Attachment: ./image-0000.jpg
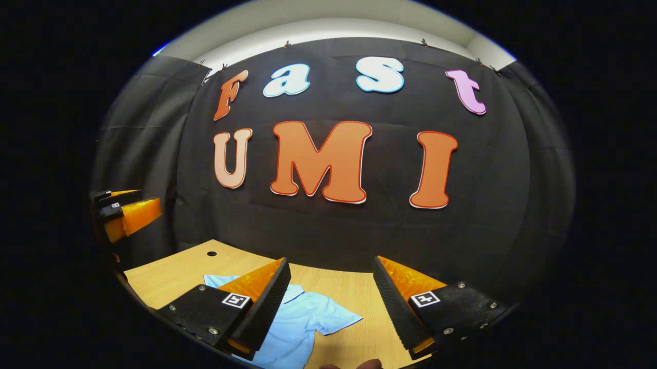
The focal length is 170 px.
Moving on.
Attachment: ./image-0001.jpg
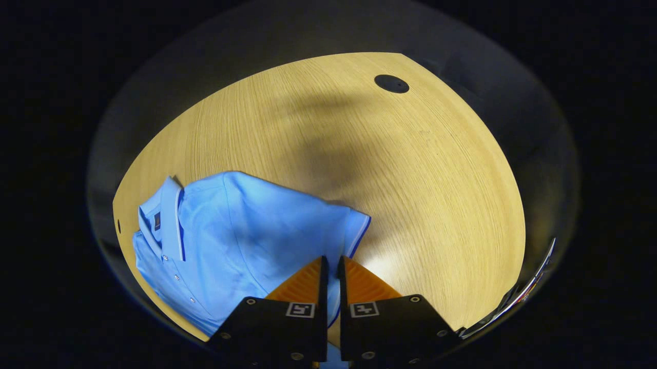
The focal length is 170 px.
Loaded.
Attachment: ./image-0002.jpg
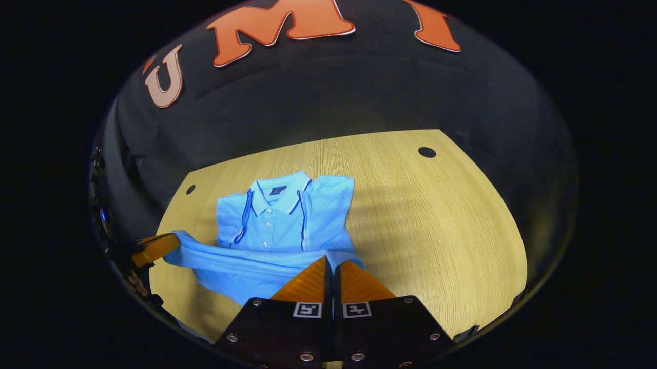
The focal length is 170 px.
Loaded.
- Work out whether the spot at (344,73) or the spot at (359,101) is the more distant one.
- the spot at (359,101)
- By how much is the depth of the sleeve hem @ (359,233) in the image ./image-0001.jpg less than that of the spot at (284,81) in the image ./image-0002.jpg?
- 17.8 cm
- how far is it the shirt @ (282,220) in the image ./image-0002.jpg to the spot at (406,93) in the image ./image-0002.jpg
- about 48.8 cm
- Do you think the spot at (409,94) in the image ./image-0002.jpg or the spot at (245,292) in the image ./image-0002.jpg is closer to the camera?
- the spot at (245,292) in the image ./image-0002.jpg
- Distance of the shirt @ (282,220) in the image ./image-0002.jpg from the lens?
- about 31.5 cm
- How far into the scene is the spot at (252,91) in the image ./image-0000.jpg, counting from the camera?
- about 57.4 cm
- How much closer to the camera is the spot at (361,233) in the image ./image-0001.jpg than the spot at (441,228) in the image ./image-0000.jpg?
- 37.3 cm
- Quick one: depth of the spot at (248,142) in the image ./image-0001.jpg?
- about 16.1 cm
